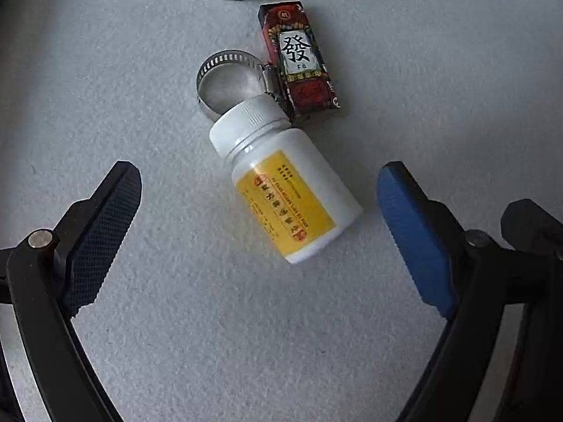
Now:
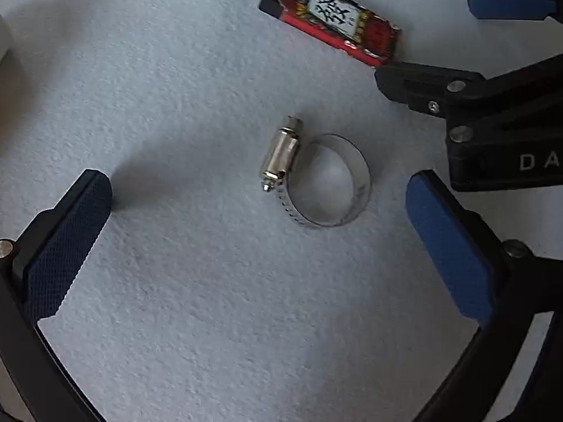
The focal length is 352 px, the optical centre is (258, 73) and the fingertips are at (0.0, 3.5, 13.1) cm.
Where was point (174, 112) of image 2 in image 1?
[186, 85]
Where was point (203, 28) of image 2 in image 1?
[229, 30]
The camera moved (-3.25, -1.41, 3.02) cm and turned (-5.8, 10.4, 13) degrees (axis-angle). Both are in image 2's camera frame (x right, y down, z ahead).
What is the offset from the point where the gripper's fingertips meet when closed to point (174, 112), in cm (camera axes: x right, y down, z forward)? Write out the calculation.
Same point in image 1: (186, 85)
Lens distortion: small
Without the rotation = (186, 85) rotated by (5.8, -10.4, -13) degrees = (117, 74)
Disparity in x = 117 − 174 = -57 px
Pixels from centre = 117 − 258 = -141 px
Depth = (focal length × move right − pixels from centre × move ahead) / disparity = (352 × (-3.25) − (-141) × 3.02) / (-57) = (-1144 − (-425.82)) / (-57) = -718.18 / (-57) = 12.6 cm
Right of the camera = (x − centre x) × depth / focal length = (174 − 258) × 12.6 / 352 = -3.0 cm
Down from the camera = (y − centre y) × depth / focal length = (112 − 73) × 12.6 / 352 = 1.4 cm
From the fingertips = (right, down, depth) − fingertips = (-3.0, 1.4, 12.6) − (0.0, 3.5, 13.1) = (-3.0, -2.1, -0.5) cm
Would closing now pinch that exact spot? no
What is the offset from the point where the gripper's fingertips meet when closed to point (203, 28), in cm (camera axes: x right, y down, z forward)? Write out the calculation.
Same point in image 1: (229, 30)
Lens distortion: small
Without the rotation = (229, 30) rotated by (5.8, -10.4, -13) degrees = (149, 7)
Disparity in x = 149 − 203 = -54 px
Pixels from centre = 149 − 258 = -109 px
Depth = (focal length × move right − pixels from centre × move ahead) / disparity = (352 × (-3.25) − (-109) × 3.02) / (-54) = (-1144 − (-329.18)) / (-54) = -814.82 / (-54) = 15.1 cm
Right of the camera = (x − centre x) × depth / focal length = (203 − 258) × 15.1 / 352 = -2.4 cm
Down from the camera = (y − centre y) × depth / focal length = (28 − 73) × 15.1 / 352 = -1.9 cm
From the fingertips = (right, down, depth) − fingertips = (-2.4, -1.9, 15.1) − (0.0, 3.5, 13.1) = (-2.4, -5.4, 2.0) cm
Would closing now pinch that exact spot? no
